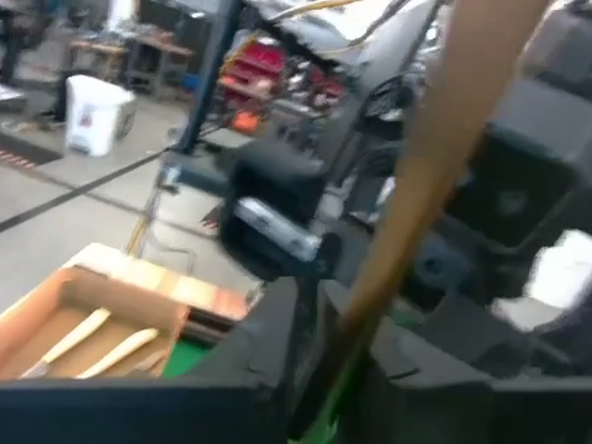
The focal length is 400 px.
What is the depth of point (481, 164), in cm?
12.9
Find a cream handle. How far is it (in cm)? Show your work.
Pixel: (90, 324)
Opposite edges: (45, 363), (107, 310)
Apparent size = √((107 − 45)² + (363 − 310)²) = 82 px
Actual size ≈ 11.2 cm
Depth = focal length × actual size ÷ apparent size = 400 × 11.2 ÷ 82 = 54.6 cm
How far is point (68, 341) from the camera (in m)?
0.512
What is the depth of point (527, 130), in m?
0.118
